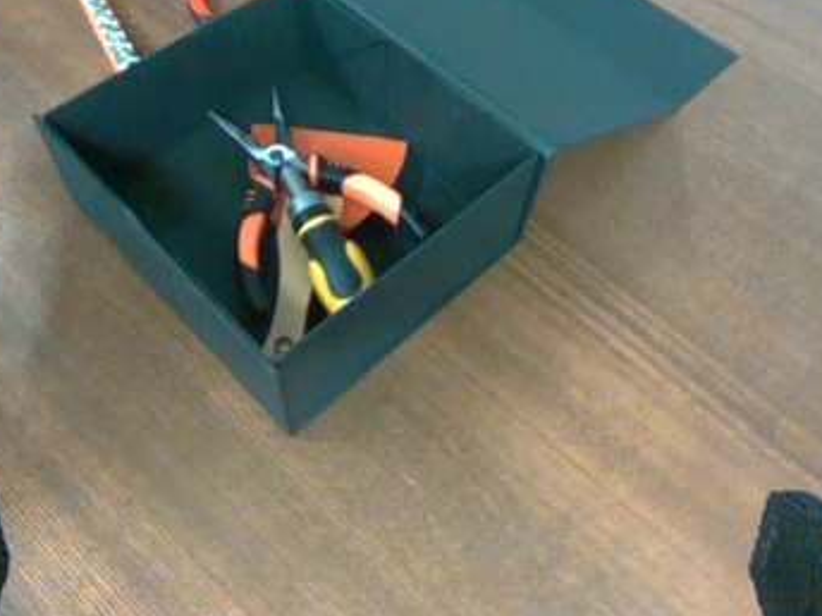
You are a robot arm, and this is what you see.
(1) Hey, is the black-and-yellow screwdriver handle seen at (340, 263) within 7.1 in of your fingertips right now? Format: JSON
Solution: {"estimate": false}
